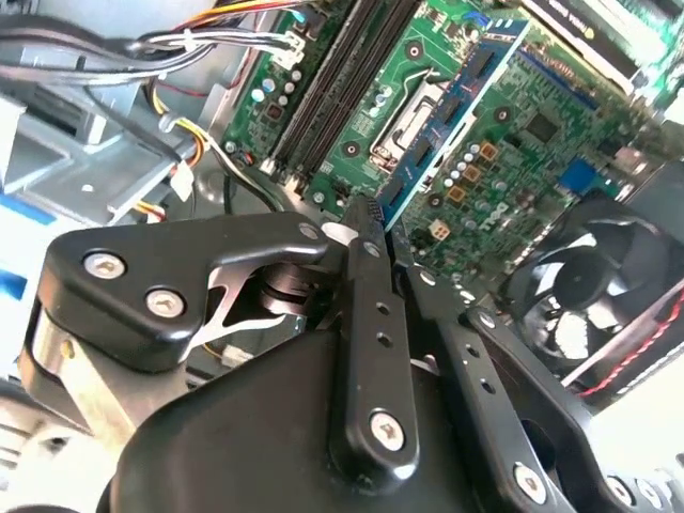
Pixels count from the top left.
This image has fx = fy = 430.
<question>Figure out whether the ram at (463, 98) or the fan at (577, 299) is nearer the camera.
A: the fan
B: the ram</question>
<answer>B</answer>
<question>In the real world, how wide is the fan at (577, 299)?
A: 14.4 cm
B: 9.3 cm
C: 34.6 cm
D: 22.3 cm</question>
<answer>B</answer>
